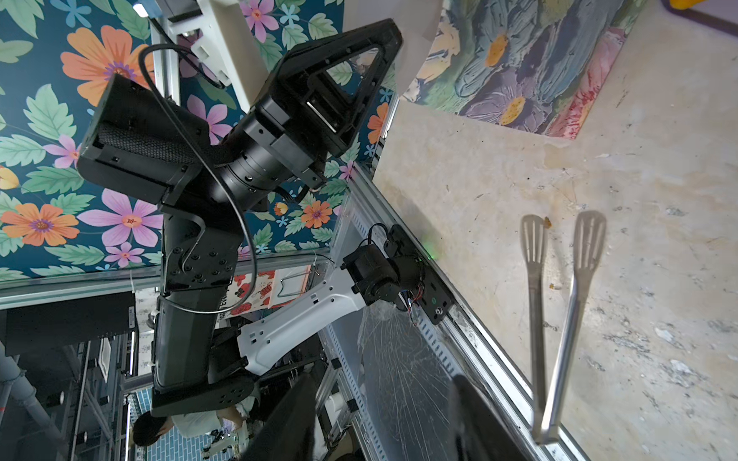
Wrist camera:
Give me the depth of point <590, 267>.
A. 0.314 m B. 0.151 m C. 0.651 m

A.

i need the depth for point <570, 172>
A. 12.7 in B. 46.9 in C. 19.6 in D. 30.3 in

A.

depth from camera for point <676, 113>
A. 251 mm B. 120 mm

A.

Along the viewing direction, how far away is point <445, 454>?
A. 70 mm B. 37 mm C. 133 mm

A.

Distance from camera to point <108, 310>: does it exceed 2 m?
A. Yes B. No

B.

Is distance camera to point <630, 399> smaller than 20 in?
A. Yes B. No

A.

